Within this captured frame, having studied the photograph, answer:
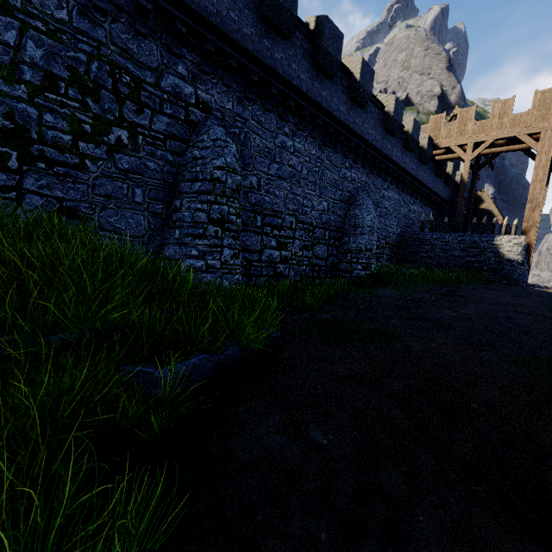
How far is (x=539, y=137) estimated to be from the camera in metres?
18.1

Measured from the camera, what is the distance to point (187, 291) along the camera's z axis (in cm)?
490

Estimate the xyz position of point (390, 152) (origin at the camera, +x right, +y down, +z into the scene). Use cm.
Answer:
(742, -804, 1792)

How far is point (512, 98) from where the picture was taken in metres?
18.1

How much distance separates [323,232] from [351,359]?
9.98m

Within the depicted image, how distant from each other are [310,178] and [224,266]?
7.42 meters

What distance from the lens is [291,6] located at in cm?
1012

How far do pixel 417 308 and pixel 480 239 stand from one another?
41.9ft

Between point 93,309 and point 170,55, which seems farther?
point 170,55

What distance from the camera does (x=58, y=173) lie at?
7.08m

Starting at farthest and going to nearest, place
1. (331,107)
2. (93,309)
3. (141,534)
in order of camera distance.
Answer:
(331,107), (93,309), (141,534)

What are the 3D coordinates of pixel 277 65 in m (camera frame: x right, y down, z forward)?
(0.05, -8.17, 10.70)

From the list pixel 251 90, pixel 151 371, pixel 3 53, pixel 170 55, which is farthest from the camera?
pixel 251 90

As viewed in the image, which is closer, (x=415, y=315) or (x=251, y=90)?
(x=415, y=315)

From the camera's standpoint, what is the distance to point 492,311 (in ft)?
32.5

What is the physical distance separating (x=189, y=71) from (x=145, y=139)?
111 inches

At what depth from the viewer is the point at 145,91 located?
8.16m

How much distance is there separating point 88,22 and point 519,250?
75.2 feet

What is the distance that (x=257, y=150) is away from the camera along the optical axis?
444 inches

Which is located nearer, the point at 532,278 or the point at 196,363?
the point at 196,363

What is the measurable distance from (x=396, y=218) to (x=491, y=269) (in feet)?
22.9

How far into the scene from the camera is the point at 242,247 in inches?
452

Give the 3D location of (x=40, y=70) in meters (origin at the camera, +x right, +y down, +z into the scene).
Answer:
(-5.62, -4.90, 6.57)
